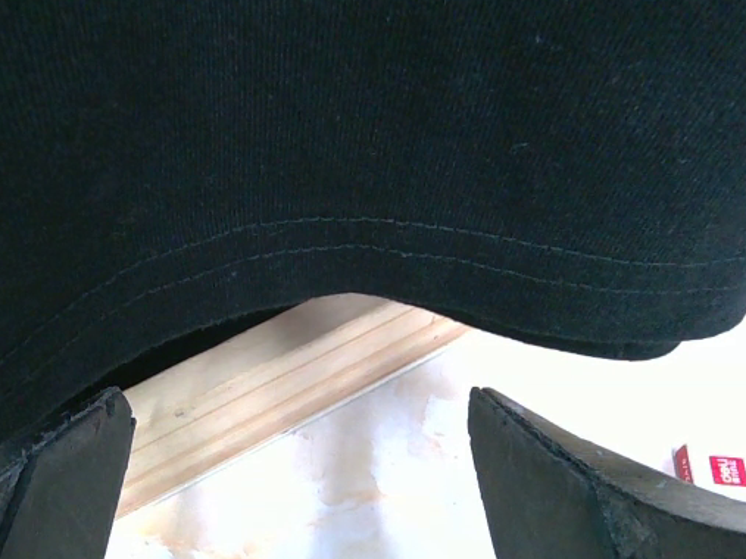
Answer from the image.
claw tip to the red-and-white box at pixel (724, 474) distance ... 15 centimeters
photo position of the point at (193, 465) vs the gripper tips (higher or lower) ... lower
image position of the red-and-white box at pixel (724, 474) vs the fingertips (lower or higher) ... lower
